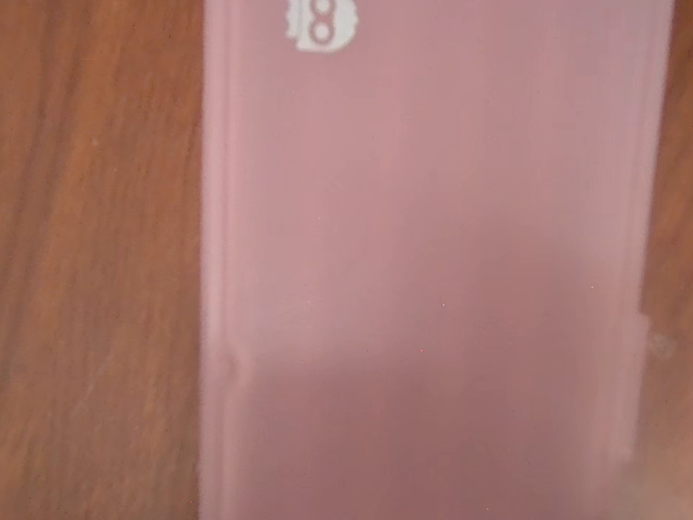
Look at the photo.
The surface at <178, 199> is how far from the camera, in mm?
102 mm

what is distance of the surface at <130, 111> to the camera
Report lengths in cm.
10.2 cm

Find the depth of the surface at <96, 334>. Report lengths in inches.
4.2 in

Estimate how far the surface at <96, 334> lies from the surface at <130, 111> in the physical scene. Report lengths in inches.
1.7 in

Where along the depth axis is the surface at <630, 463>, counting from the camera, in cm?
9.2 cm

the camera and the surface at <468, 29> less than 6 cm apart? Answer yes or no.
no

